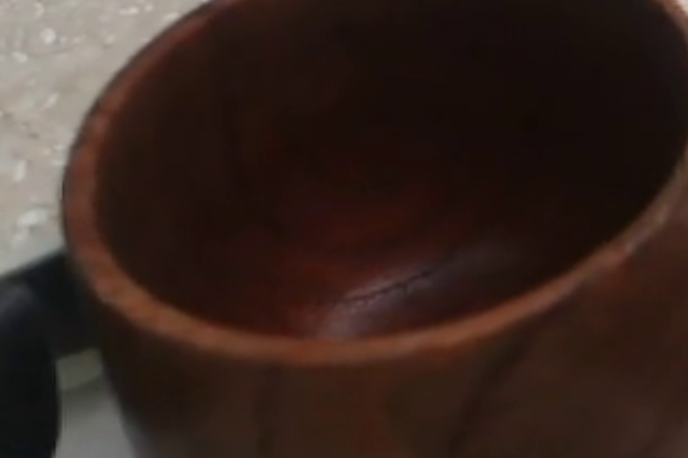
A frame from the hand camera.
[request] Fingertips: closer than 0.02 meters to the cup seen at (429, 358)?
[reply] no
